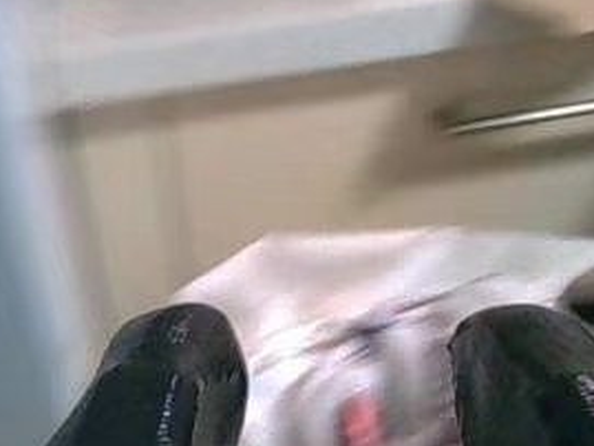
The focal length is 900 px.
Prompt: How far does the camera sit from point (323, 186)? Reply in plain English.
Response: Measured from the camera, point (323, 186) is 0.612 meters away.

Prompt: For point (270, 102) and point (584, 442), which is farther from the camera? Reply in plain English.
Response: Of the pair point (270, 102) and point (584, 442), the one farther out is point (270, 102).

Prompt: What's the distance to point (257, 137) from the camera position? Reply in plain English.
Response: Point (257, 137) is at a depth of 0.582 meters.

